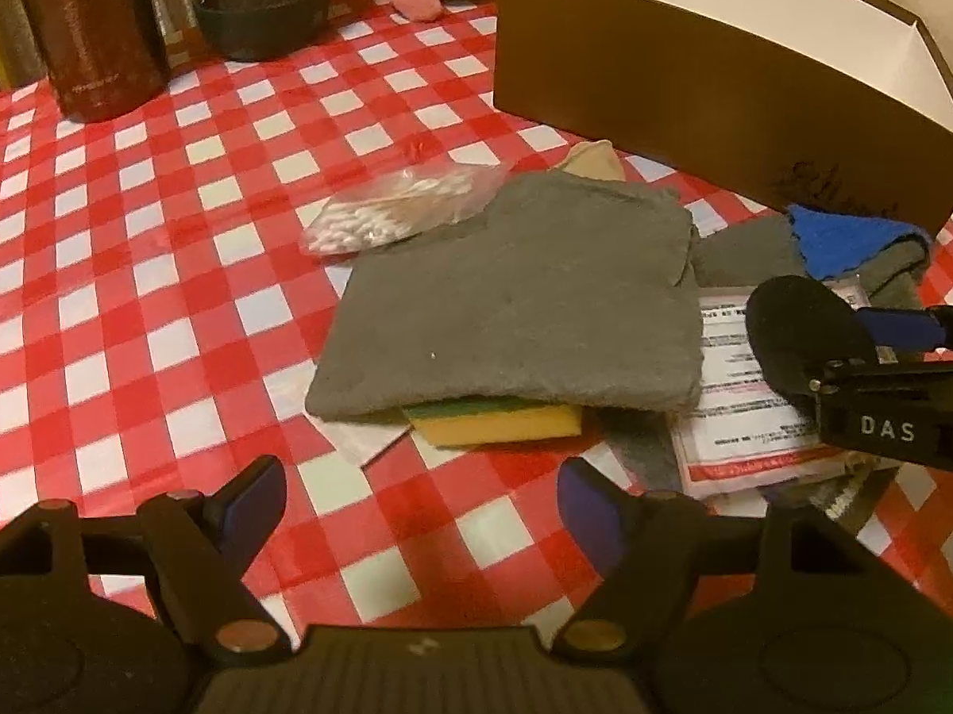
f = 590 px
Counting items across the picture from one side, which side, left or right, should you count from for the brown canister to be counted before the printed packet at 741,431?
Left

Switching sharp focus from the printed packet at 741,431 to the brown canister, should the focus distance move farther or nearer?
Farther

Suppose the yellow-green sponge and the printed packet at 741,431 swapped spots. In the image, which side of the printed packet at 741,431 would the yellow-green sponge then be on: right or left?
Right

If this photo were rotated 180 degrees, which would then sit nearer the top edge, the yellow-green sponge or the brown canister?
The yellow-green sponge

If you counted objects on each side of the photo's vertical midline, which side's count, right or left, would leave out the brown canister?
Right

